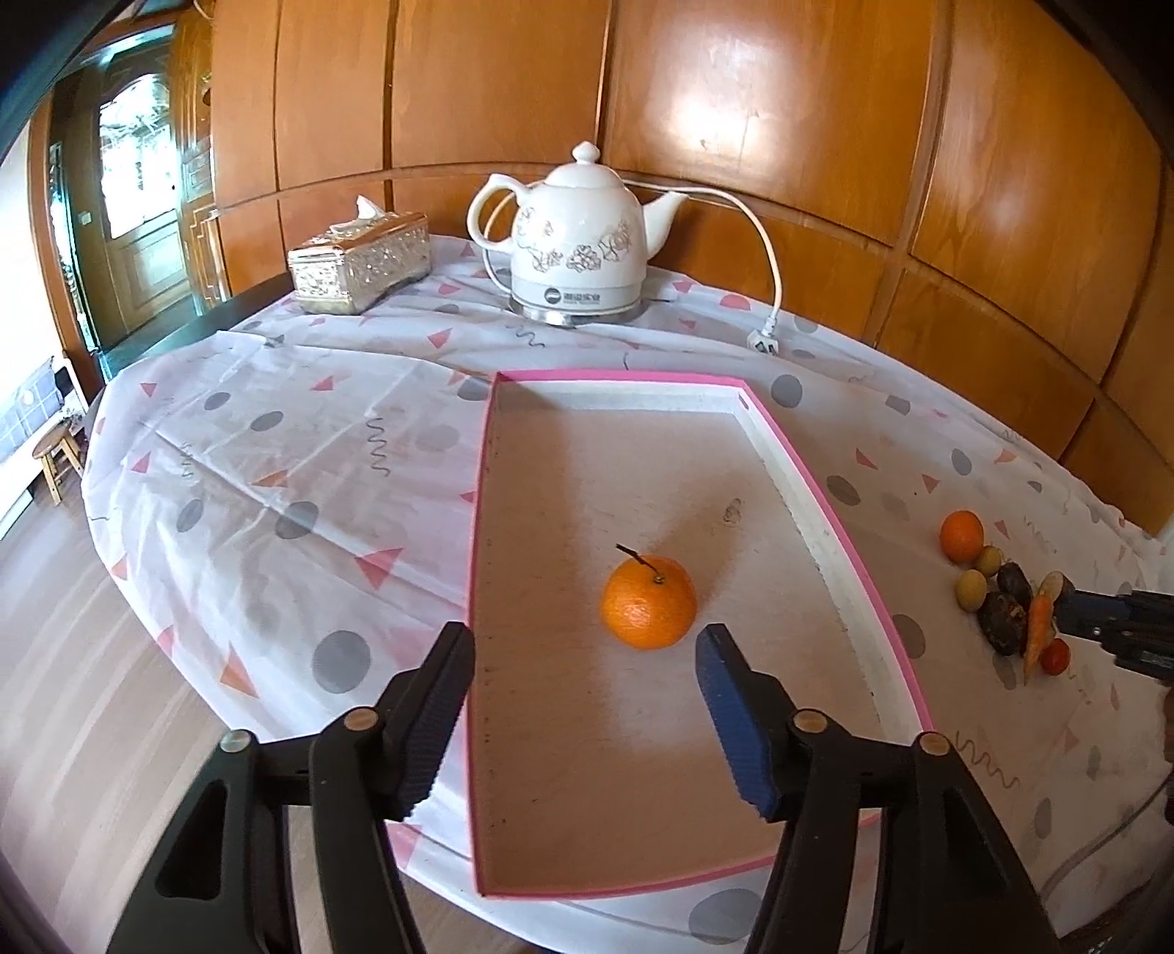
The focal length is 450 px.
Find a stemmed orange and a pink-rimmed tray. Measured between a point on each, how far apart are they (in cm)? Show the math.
Stemmed orange: pixel (650, 602), depth ≈ 17.4 cm
Pink-rimmed tray: pixel (808, 477), depth ≈ 24.7 cm
Gap across the image ≈ 12.2 cm
Depth gap = 24.7 − 17.4 = 7.3 cm
Total distance = √(gap across the image² + depth gap²) = √(12.2² + 7.3²) = 14.2 cm
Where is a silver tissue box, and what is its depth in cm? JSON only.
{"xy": [360, 260], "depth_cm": 42.5}
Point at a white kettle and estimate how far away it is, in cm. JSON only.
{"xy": [580, 249], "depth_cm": 38.1}
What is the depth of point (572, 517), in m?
0.244
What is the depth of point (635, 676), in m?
0.182
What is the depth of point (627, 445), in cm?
29.3
